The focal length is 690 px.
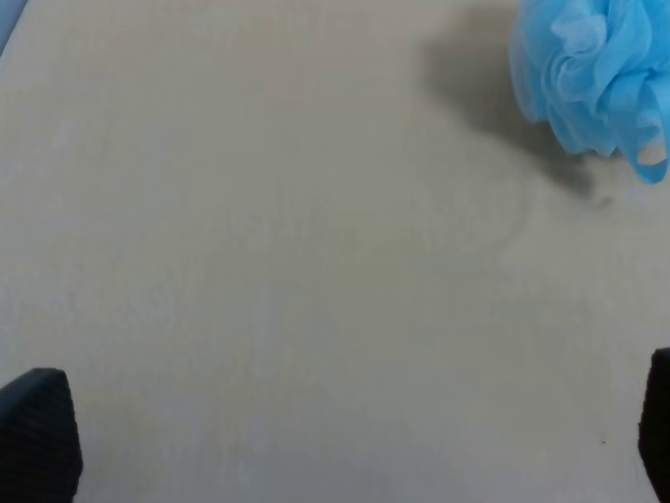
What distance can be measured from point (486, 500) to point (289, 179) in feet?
0.744

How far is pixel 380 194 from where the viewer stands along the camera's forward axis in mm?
448

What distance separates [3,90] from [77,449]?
436mm

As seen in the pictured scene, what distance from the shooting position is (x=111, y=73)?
1.635 feet

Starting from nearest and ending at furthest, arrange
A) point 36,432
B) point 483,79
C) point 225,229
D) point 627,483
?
point 36,432, point 627,483, point 225,229, point 483,79

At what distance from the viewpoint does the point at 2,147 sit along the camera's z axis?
0.459 metres

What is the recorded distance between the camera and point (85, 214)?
0.432 meters

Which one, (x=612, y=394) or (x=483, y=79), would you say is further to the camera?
(x=483, y=79)

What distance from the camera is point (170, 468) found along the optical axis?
352mm

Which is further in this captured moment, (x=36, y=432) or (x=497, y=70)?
(x=497, y=70)

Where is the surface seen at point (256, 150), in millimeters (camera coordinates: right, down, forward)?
(-53, -68, 465)

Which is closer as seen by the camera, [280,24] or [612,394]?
[612,394]

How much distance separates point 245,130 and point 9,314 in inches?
7.38

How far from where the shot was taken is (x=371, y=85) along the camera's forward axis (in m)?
0.501

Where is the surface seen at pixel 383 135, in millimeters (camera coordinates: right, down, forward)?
(33, -80, 475)

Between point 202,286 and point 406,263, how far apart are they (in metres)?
0.124

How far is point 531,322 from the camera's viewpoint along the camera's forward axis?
15.82 inches

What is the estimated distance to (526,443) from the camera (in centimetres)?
36.4

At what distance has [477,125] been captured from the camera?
483 mm

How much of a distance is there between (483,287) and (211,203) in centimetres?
17.8

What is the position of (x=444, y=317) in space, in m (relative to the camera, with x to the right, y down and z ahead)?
(0.064, 0.039, 0.401)

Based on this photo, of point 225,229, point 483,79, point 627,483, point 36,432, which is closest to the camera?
point 36,432

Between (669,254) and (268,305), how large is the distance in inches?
9.80
